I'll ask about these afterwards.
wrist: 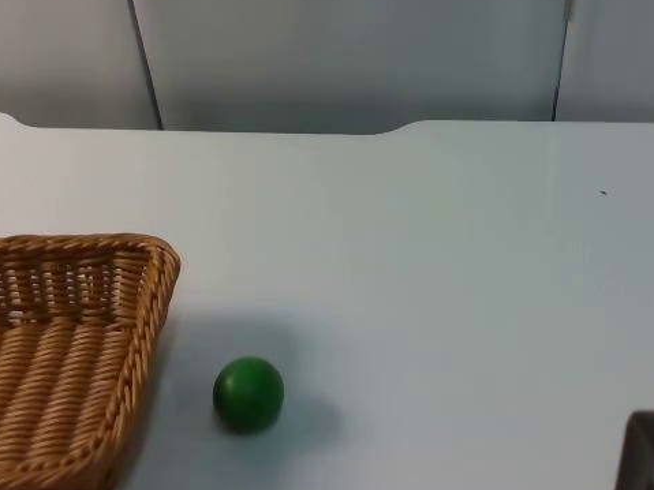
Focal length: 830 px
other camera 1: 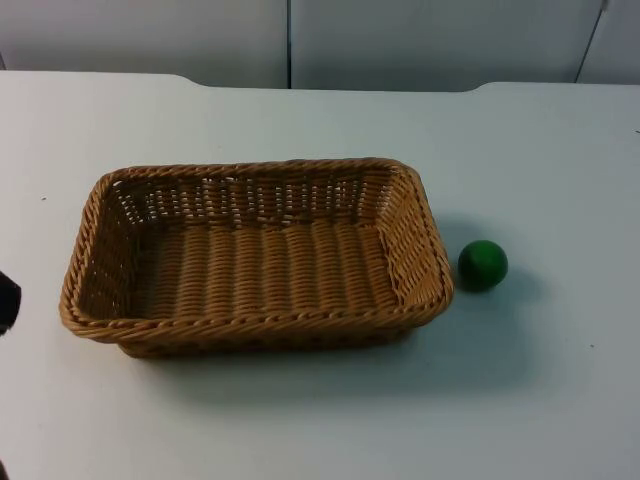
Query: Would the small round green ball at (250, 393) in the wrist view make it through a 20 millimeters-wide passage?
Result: nope
